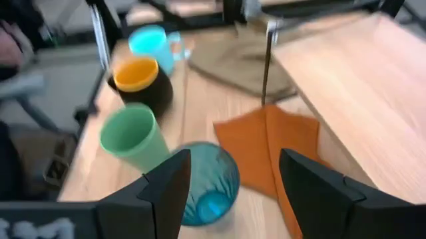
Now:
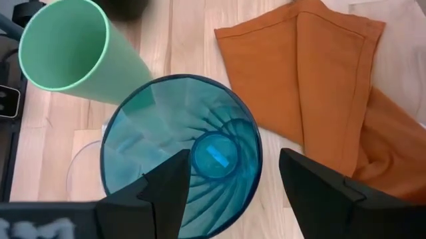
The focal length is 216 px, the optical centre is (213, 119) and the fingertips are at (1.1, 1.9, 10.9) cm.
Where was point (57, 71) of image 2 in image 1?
[117, 143]
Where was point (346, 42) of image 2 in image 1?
[298, 131]
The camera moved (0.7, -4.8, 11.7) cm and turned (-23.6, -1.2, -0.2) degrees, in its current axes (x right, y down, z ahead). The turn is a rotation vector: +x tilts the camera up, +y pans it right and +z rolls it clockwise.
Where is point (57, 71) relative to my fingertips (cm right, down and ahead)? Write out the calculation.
Same point in image 1: (117, 143)
Lens distortion: small
With the camera's turn undone = (117, 143) rotated by (23.6, 1.2, 0.2) degrees = (119, 52)
Parallax in x = 119 - 57 = 62 px
Pixels from centre = 119 - 213 = -94 px
Depth = (focal length * move right - pixels from centre * move ahead) / parallax = (216 * 0.7 - (-94) * 11.7) / 62 = (151.2 - (-1099.8)) / 62 = 1251 / 62 = 20.2 cm
Right of the camera: about -14.9 cm
Down from the camera: about -4.6 cm
From the fingertips = (right, down, depth) - fingertips = (-14.9, -4.6, 20.2) - (1.1, 1.9, 10.9) = (-16.0, -6.5, 9.3) cm
Between the fingers? no
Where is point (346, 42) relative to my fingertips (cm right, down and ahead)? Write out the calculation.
Same point in image 1: (298, 131)
Lens distortion: small
With the camera's turn undone = (298, 131) rotated by (23.6, 1.2, 0.2) degrees = (309, 39)
Parallax in x = 309 - 346 = -37 px
Pixels from centre = 309 - 213 = 96 px
Depth = (focal length * move right - pixels from centre * move ahead) / parallax = (216 * 0.7 - 96 * 11.7) / (-37) = (151.2 - 1123.2) / (-37) = -972 / (-37) = 26.3 cm
Right of the camera: about 16.4 cm
Down from the camera: about -9.5 cm
From the fingertips = (right, down, depth) - fingertips = (16.4, -9.5, 26.3) - (1.1, 1.9, 10.9) = (15.3, -11.4, 15.4) cm
Between the fingers? no
